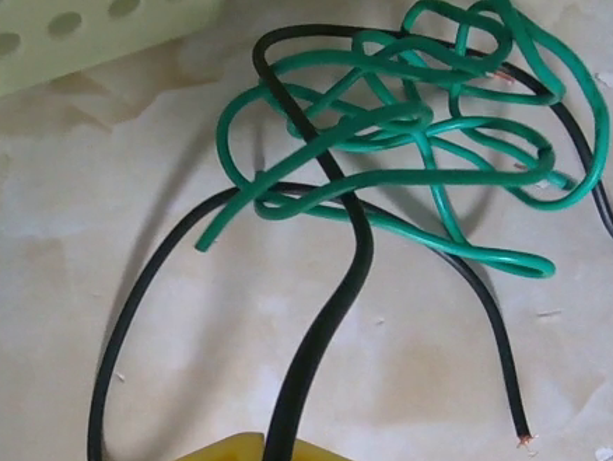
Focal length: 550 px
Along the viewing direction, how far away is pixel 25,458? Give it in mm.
approx. 115 mm
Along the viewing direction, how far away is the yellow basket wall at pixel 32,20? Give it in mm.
approx. 117 mm
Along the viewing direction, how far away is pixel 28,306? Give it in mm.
approx. 126 mm
